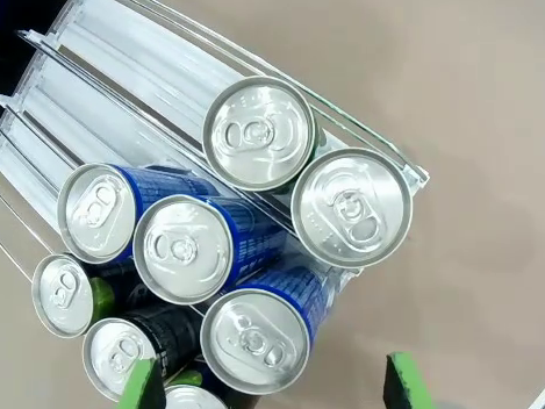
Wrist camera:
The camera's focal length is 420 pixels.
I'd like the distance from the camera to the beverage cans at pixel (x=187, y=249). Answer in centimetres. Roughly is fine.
19
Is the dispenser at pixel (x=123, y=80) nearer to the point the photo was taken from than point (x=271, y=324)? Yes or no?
no
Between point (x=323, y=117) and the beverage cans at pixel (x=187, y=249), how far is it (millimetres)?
173
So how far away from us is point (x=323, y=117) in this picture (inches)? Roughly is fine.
13
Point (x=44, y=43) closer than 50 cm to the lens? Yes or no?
yes
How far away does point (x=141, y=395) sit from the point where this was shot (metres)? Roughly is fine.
0.11
